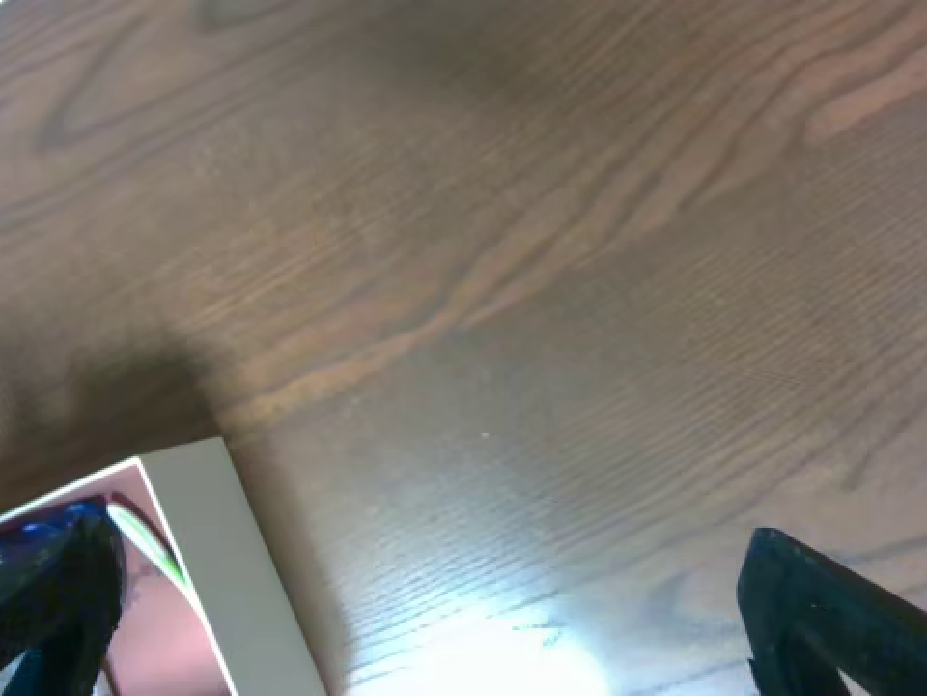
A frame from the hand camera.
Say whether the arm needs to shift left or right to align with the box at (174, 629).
To center on the box, the arm must translate left.

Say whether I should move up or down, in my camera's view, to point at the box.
Going by the hand-eye camera, the hand must shift toward the box down.

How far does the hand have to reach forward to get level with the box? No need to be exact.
For the fingertips to be even with the box, the arm must advance 21 cm.

